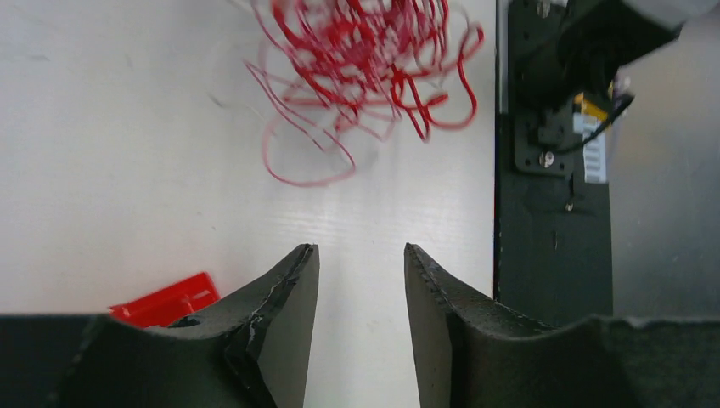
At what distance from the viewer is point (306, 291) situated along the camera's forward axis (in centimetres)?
12.1

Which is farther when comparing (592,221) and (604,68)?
(592,221)

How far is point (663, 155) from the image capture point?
42.1 cm

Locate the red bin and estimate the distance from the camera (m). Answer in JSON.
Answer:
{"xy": [165, 303], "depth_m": 0.249}

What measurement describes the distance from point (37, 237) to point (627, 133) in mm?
585

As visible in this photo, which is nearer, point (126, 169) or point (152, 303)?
point (152, 303)

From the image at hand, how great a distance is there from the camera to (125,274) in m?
0.298

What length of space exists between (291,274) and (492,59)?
37.0 centimetres

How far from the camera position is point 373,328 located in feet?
1.091

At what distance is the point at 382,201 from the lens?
34.8 cm

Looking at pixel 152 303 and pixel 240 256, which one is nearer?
pixel 152 303

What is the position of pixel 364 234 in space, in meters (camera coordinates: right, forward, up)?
(0.001, 0.341, -0.022)

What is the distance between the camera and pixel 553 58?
332 mm

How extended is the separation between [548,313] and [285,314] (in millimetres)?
354

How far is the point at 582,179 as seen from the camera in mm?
394

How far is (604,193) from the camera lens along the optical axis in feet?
1.305

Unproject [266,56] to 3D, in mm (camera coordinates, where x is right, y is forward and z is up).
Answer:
(-91, 341, 143)

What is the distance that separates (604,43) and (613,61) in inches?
0.70
